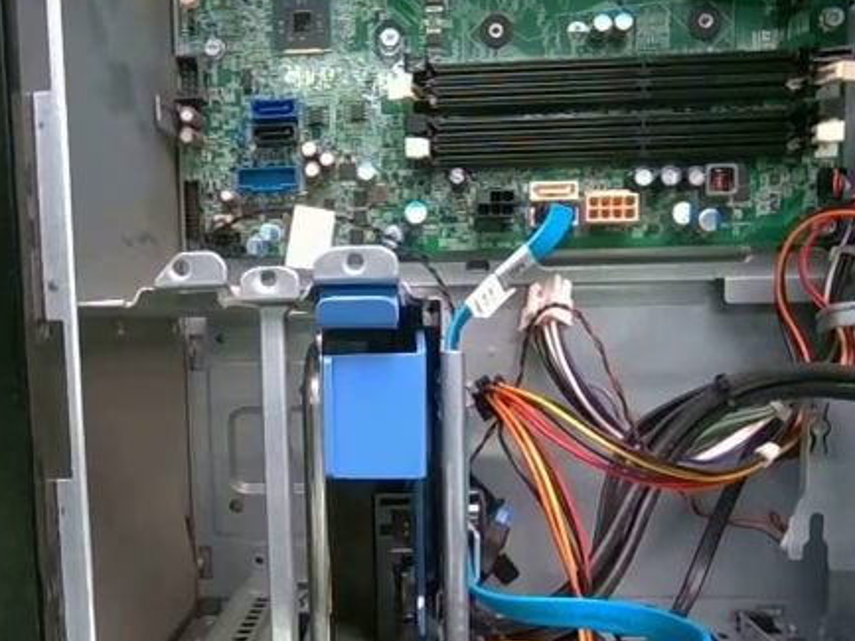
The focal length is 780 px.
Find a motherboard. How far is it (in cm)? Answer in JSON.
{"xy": [431, 77], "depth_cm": 28.7}
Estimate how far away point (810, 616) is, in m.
0.311
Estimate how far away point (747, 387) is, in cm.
24.9
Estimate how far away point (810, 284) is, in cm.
27.1
